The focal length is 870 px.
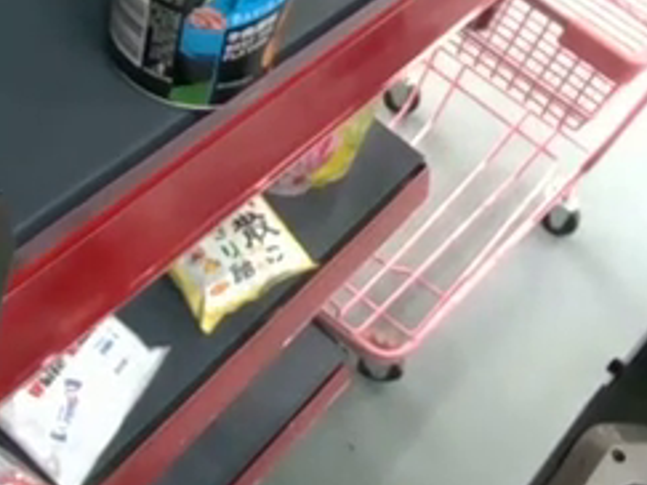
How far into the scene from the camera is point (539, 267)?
1.603 meters

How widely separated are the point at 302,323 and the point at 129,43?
53.1cm

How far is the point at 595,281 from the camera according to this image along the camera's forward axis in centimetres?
162.9

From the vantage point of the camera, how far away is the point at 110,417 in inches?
26.39

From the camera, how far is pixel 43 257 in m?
0.280

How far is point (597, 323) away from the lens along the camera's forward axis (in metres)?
1.577

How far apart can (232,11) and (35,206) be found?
9.4cm

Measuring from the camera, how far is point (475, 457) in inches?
53.84

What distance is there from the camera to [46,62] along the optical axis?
0.324 meters

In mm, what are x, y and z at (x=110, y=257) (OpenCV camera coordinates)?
(-75, 6, 303)

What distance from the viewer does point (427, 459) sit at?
133.8 centimetres

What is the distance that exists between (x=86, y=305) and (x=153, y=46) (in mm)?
96

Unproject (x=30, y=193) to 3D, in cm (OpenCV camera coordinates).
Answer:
(-9.9, -1.6, 28.9)

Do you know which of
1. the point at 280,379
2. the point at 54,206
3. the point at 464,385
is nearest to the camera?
the point at 54,206

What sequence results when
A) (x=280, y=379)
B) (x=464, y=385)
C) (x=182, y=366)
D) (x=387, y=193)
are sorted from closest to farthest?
(x=182, y=366), (x=387, y=193), (x=280, y=379), (x=464, y=385)

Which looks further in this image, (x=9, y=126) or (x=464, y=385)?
(x=464, y=385)

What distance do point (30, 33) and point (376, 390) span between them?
1099mm

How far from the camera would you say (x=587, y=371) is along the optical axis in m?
1.514

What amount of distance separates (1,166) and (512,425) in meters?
1.241

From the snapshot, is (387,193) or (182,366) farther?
(387,193)

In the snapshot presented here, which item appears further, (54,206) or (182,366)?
(182,366)

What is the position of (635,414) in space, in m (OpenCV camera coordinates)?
(0.168, 0.094, 0.475)

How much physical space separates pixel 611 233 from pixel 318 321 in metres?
0.719
